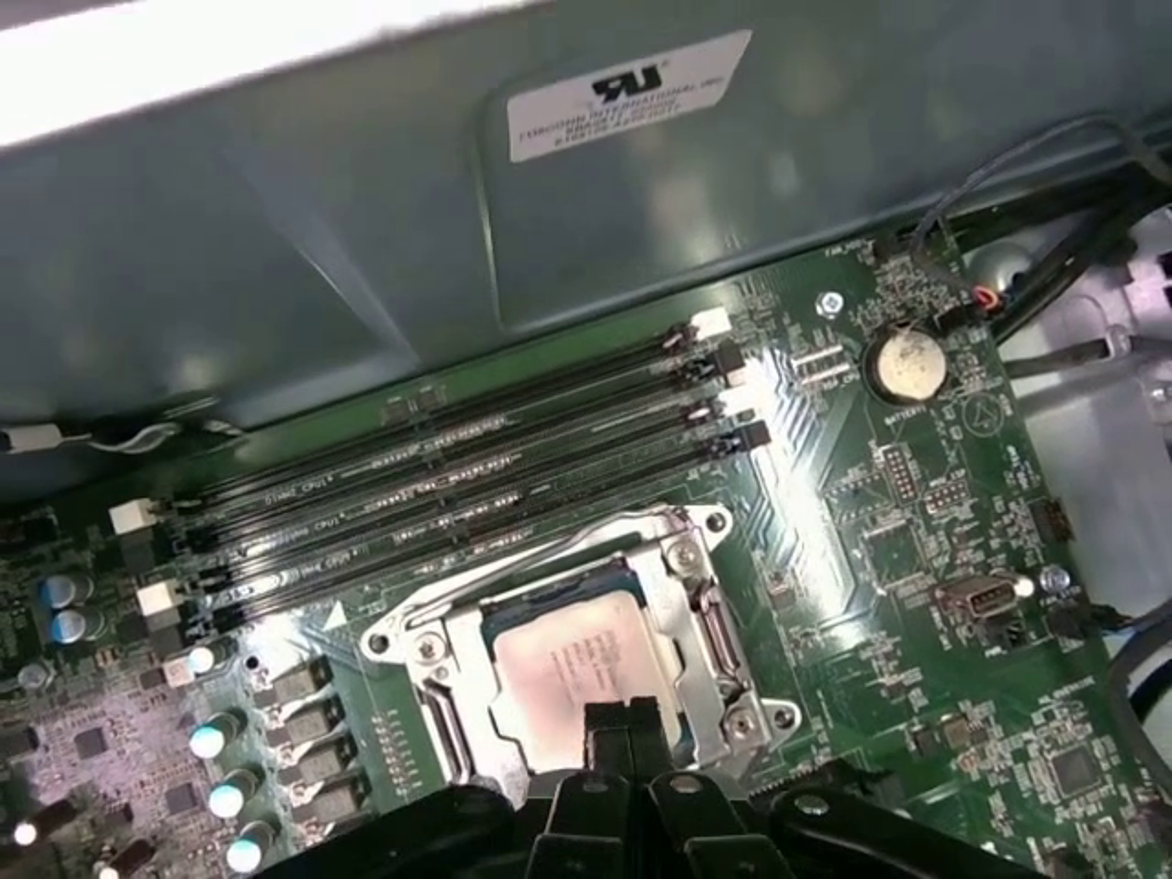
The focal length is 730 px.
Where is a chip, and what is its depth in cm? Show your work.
Location: (1075, 770)
Endpoints: (1055, 779), (1095, 762)
Span in the image = sqrt((1095 - 1055)^2 + (779 - 762)^2) = 43 px
Real span: about 1.3 cm
Depth = focal length * real span / span in the image = 730 * 1.3 / 43 = 22.1 cm
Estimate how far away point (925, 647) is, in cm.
20.0
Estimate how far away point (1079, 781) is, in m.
0.202
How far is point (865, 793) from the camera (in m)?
0.185
